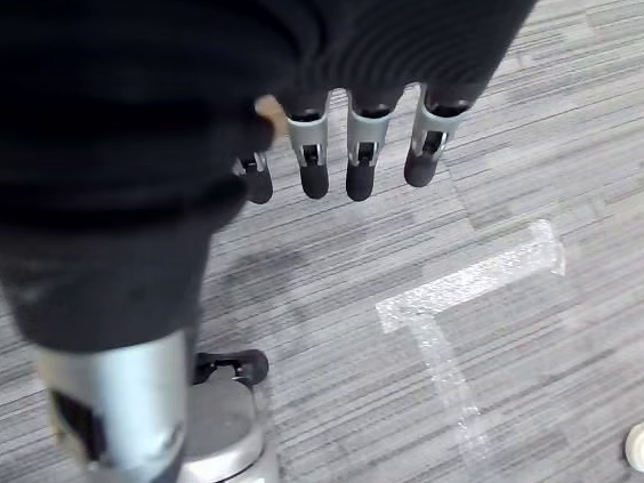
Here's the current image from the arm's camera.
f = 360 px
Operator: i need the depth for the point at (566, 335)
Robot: The camera sees the point at (566, 335) at a depth of 64.1 cm.
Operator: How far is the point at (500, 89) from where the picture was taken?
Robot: The camera is separated from the point at (500, 89) by 74.8 cm.
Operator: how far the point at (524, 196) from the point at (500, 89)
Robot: The segment joining the point at (524, 196) and the point at (500, 89) has a length of 23.2 cm.
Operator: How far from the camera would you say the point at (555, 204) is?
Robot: The estimated depth of the point at (555, 204) from the camera is 69.4 cm.
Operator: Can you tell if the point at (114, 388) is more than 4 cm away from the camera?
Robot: Yep.
